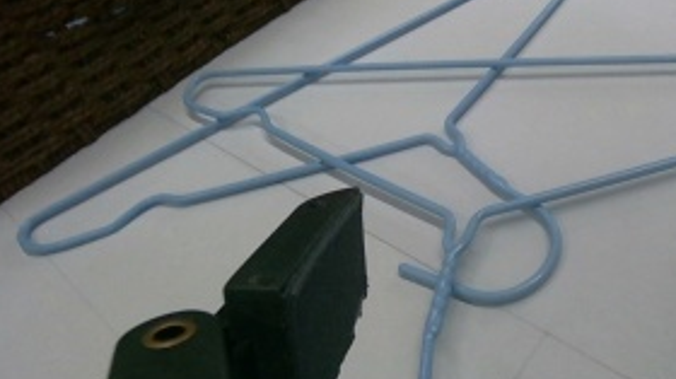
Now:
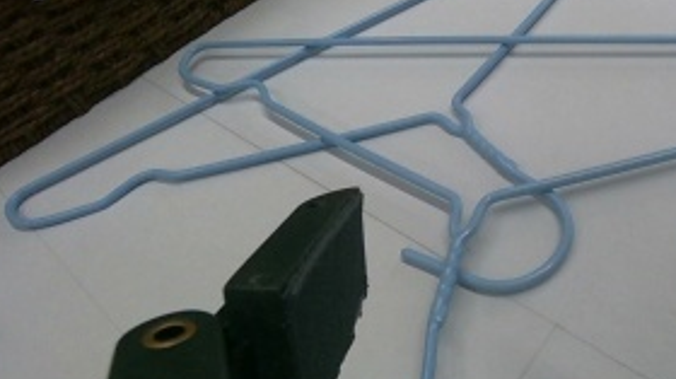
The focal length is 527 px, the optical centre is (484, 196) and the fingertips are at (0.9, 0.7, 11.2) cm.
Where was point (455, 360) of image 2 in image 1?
[449, 369]
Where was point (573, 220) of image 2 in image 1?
[561, 233]
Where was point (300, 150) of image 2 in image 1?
[301, 173]
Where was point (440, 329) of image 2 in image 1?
[435, 339]
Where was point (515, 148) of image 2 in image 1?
[505, 166]
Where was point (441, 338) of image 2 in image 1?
[436, 347]
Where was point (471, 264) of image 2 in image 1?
[465, 277]
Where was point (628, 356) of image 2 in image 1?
[616, 360]
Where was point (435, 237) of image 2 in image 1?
[430, 252]
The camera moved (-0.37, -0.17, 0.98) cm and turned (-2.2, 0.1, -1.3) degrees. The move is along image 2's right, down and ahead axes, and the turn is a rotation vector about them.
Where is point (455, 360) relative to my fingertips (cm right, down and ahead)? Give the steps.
In image 1: (449, 369)
Lens distortion: small
Without the rotation = (449, 369) rotated by (2.2, -0.1, 1.3) degrees = (445, 346)
Shift in y = 346 - 360 = -14 px
Pixels from centre = 346 - 196 = 150 px
Depth = (focal length * move down - pixels from centre * move ahead) / shift = (527 * (-0.17) - 150 * 0.98) / (-14) = (-89.59 - 147) / (-14) = -236.59 / (-14) = 16.9 cm
Right of the camera = (x - centre x) * depth / focal length = (455 - 484) * 16.9 / 527 = -0.9 cm
Down from the camera = (y - centre y) * depth / focal length = (360 - 196) * 16.9 / 527 = 5.3 cm
From the fingertips = (right, down, depth) - fingertips = (-0.9, 5.3, 16.9) - (0.9, 0.7, 11.2) = (-1.8, 4.6, 5.7) cm
If I closed now, would that point be between the fingertips? no
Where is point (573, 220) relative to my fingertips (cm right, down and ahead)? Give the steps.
In image 1: (561, 233)
Lens distortion: small
Without the rotation = (561, 233) rotated by (2.2, -0.1, 1.3) degrees = (559, 214)
Shift in x = 559 - 573 = -14 px
Pixels from centre = 559 - 484 = 75 px
Depth = (focal length * move right - pixels from centre * move ahead) / shift = (527 * (-0.37) - 75 * 0.98) / (-14) = (-194.99 - 73.5) / (-14) = -268.49 / (-14) = 19.2 cm
Right of the camera = (x - centre x) * depth / focal length = (573 - 484) * 19.2 / 527 = 3.2 cm
Down from the camera = (y - centre y) * depth / focal length = (220 - 196) * 19.2 / 527 = 0.9 cm
From the fingertips = (right, down, depth) - fingertips = (3.2, 0.9, 19.2) - (0.9, 0.7, 11.2) = (2.3, 0.2, 8.0) cm
If I closed now, would that point be between the fingertips? no
